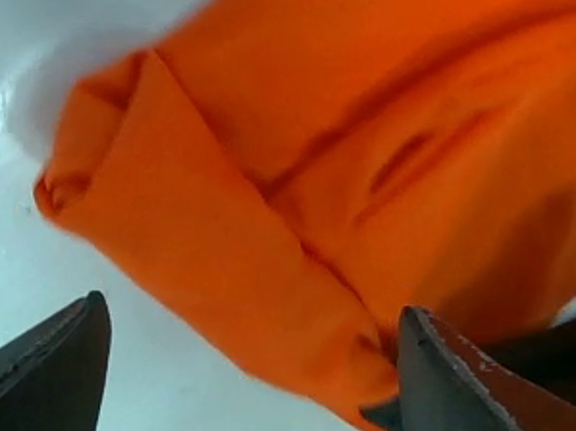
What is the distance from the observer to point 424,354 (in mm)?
125

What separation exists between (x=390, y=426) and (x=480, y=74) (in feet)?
0.436

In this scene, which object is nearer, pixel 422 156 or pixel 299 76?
pixel 299 76

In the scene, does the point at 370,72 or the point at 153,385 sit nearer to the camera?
the point at 370,72

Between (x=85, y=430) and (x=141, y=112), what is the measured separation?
0.097 m

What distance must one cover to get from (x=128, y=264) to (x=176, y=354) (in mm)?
55

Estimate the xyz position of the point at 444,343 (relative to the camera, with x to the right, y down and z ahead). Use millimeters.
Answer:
(25, 20, 119)

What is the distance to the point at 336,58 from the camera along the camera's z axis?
0.235 meters

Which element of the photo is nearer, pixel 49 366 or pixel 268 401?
pixel 49 366

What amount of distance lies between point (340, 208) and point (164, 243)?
0.211 feet

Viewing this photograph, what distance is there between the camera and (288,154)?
0.244 meters

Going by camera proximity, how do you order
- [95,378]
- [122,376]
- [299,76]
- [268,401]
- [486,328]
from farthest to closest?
[486,328], [268,401], [122,376], [299,76], [95,378]

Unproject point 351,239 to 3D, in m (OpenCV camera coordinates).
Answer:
(0.022, 0.009, 0.264)

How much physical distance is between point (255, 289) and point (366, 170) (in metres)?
0.055

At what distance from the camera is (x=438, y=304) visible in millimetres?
309

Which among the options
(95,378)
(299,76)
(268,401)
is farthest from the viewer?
(268,401)

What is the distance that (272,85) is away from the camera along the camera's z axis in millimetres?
229

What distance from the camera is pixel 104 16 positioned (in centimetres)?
19.9

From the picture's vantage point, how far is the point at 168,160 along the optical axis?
0.691 ft

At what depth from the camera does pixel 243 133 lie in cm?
23.2

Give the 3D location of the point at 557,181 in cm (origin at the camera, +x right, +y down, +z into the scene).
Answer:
(11.0, -1.4, 30.8)

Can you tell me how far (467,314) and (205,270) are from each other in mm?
137

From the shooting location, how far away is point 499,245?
309mm
